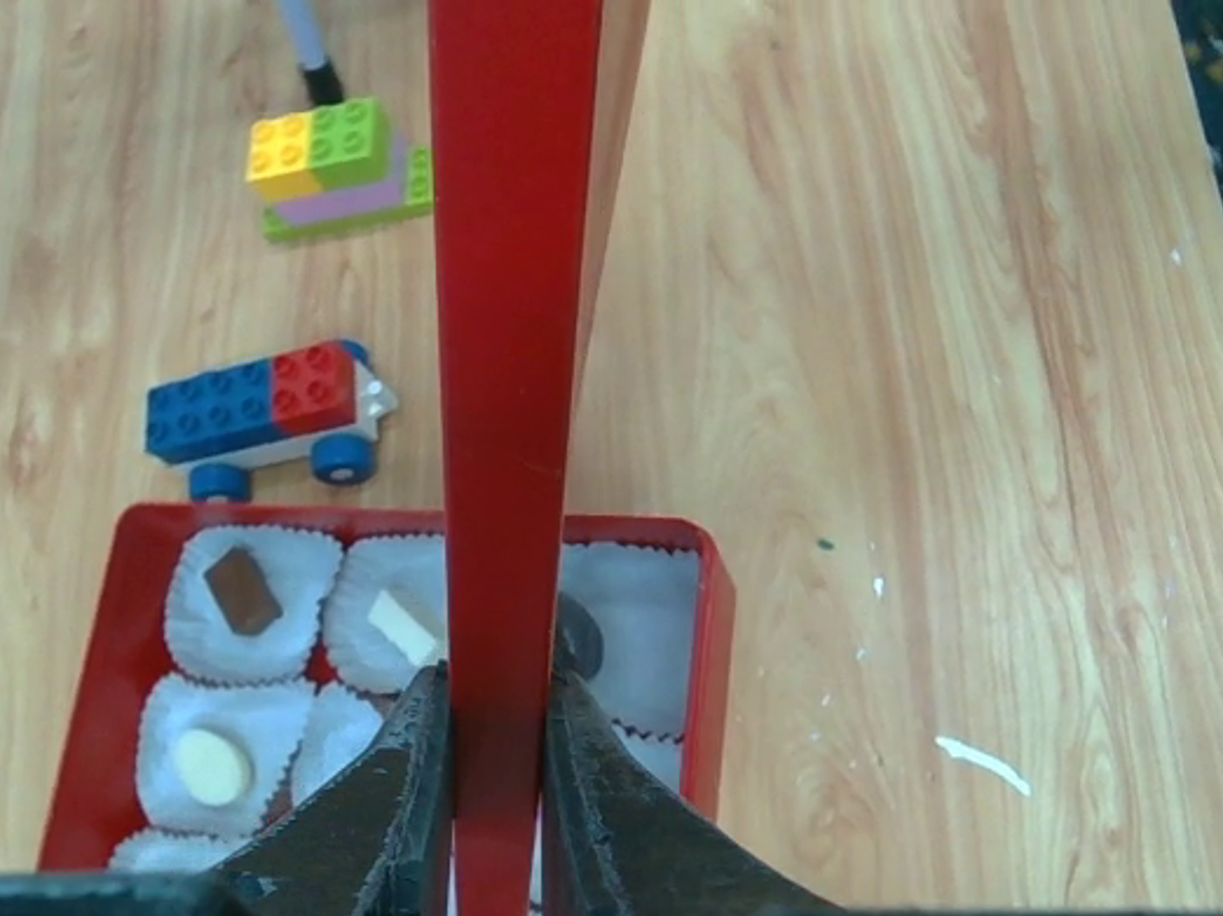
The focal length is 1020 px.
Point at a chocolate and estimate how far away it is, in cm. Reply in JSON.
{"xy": [233, 575], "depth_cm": 44.5}
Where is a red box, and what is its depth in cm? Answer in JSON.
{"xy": [94, 807], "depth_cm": 41.5}
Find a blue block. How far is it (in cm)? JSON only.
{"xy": [212, 408], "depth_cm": 43.5}
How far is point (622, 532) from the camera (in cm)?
36.8
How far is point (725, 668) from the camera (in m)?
0.37
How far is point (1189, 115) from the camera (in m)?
0.38
